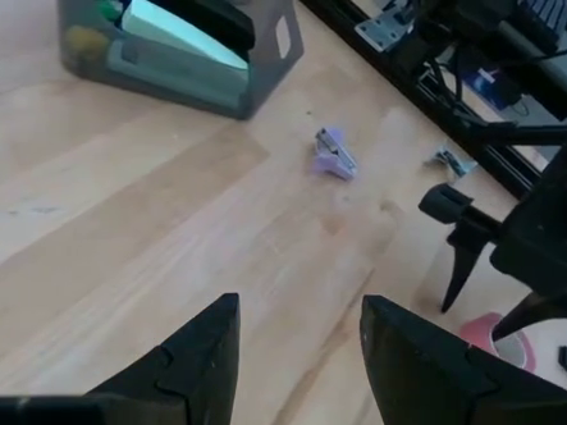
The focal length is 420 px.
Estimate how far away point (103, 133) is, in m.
0.32
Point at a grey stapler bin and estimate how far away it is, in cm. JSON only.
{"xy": [109, 56], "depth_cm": 33.2}
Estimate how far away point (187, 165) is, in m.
0.34
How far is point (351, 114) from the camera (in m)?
0.49
